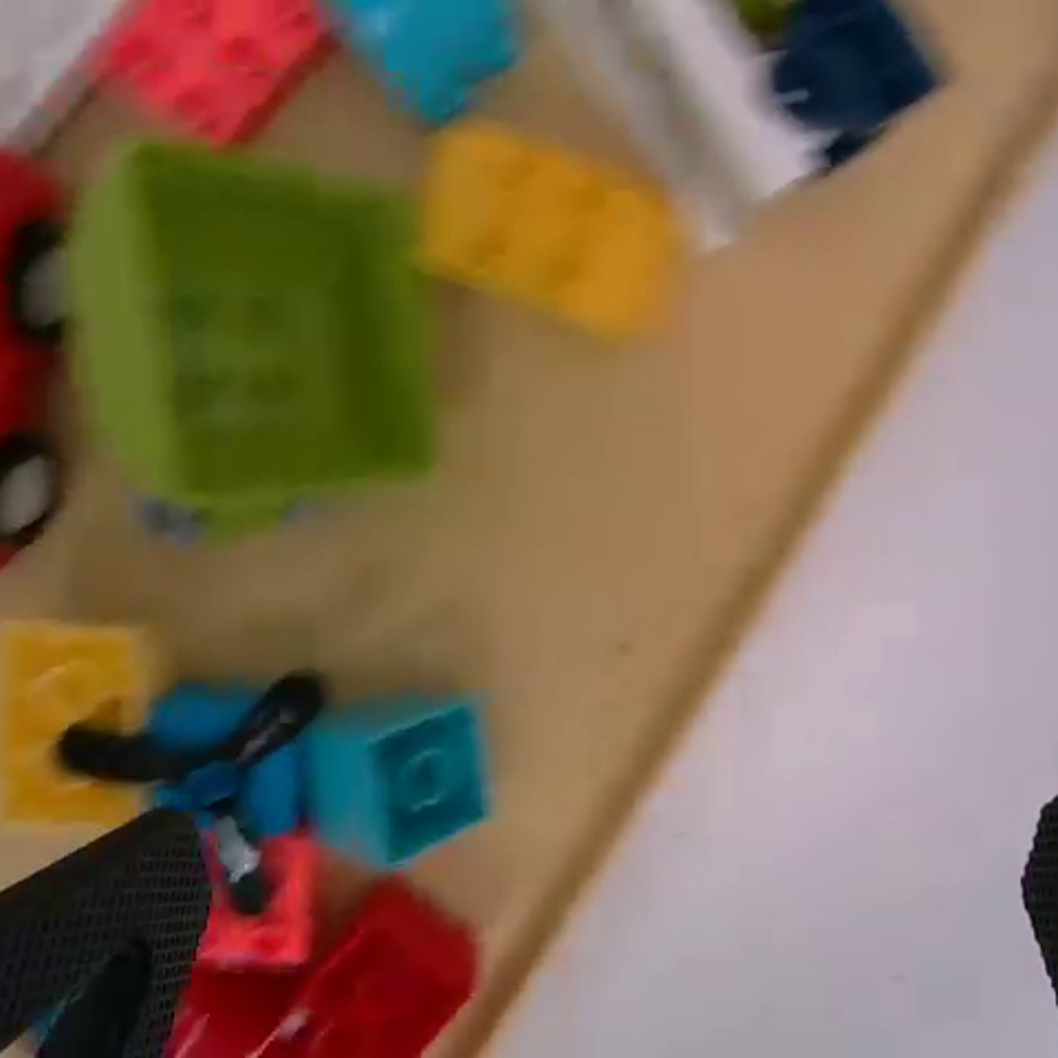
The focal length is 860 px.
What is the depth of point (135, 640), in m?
0.194
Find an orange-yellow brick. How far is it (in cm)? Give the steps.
Location: (549, 228)
Opposite edges: (423, 182), (678, 275)
Span in pixels = √((678 - 423)² + (275 - 182)²) = 271 px
Physical span ≈ 6.2 cm
Distance from the camera = focal length · physical span / span in pixels = 860 · 6.2 / 271 = 19.7 cm
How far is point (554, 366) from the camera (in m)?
0.214
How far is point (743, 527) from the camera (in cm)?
22.0
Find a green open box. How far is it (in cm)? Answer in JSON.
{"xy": [270, 320], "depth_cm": 17.3}
